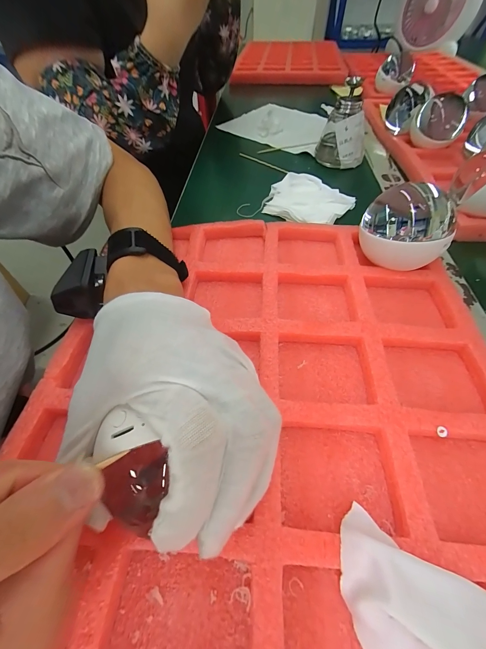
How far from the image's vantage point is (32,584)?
0.295ft

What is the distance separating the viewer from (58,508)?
0.311 ft

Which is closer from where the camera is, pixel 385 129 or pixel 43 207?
pixel 43 207

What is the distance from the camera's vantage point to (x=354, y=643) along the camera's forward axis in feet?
0.411

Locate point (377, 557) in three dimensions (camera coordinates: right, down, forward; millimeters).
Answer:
(63, 109, 126)

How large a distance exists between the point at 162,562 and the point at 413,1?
1.671 meters

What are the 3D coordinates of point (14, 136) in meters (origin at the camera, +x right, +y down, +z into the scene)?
(-0.186, -0.153, 0.221)

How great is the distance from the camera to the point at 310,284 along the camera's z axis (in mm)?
267

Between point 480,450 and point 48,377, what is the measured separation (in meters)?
0.299

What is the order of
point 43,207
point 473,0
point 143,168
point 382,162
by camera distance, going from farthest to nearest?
point 473,0 → point 382,162 → point 143,168 → point 43,207

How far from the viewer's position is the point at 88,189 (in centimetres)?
28.8

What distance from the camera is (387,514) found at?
155 millimetres

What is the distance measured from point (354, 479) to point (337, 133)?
479 mm

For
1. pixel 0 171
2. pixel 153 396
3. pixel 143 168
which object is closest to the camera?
pixel 153 396

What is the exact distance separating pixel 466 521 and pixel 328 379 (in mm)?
107

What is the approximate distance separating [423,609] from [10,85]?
433mm

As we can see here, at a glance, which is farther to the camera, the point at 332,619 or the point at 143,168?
the point at 143,168

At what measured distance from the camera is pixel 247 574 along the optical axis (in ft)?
0.458

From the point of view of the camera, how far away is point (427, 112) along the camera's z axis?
436 mm

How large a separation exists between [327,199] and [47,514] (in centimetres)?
41.0

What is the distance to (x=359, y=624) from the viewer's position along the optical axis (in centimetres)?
12.6

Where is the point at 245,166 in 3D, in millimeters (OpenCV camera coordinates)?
(5, -358, 614)

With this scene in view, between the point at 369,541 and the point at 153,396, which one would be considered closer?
the point at 153,396
